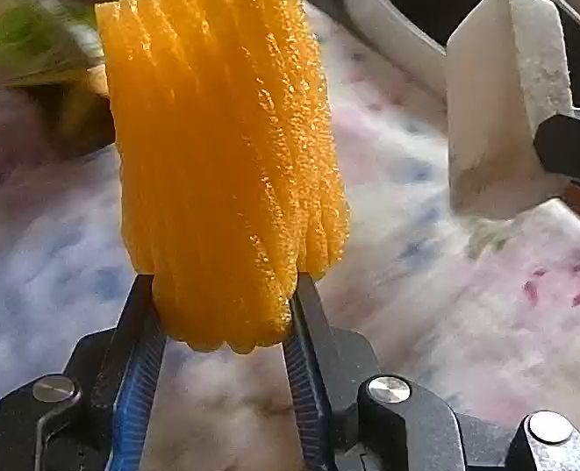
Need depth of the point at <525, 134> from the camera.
0.159 m.
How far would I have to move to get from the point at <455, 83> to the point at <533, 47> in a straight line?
0.034 m.
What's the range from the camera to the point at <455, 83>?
0.190 m.
